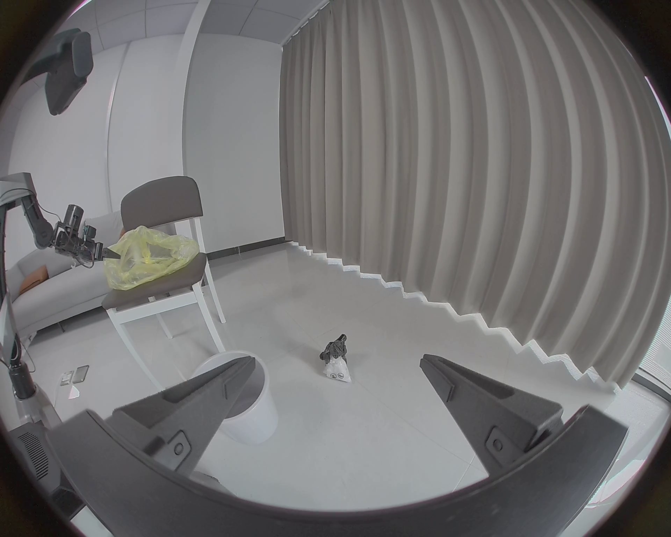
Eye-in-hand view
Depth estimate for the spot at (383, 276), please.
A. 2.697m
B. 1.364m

B. 1.364m

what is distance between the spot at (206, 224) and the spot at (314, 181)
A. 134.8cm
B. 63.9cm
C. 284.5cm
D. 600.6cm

A. 134.8cm

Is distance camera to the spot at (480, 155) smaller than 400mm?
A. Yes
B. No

B. No

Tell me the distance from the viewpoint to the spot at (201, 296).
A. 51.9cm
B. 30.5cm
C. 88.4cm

A. 51.9cm

